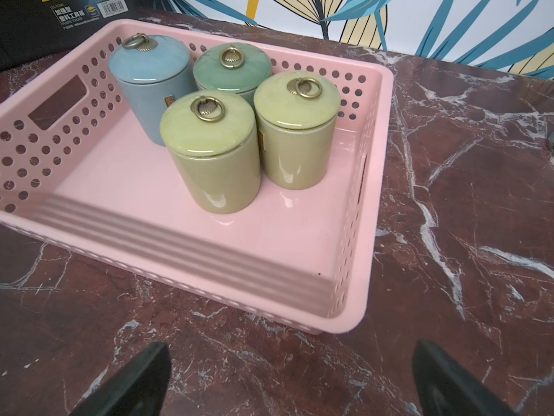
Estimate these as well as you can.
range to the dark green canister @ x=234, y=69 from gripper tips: 24 centimetres
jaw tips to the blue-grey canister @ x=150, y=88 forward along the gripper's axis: 22 centimetres
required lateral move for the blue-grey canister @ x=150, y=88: left
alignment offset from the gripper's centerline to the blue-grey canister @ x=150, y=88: left: 14 centimetres; up: 7 centimetres
